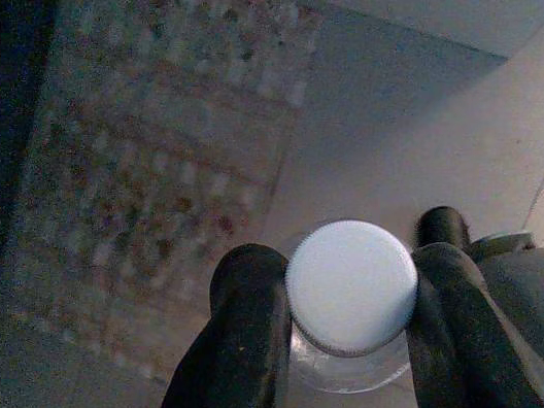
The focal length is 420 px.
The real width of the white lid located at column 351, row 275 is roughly 0.027 meters.
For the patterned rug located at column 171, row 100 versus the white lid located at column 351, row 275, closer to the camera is the white lid.
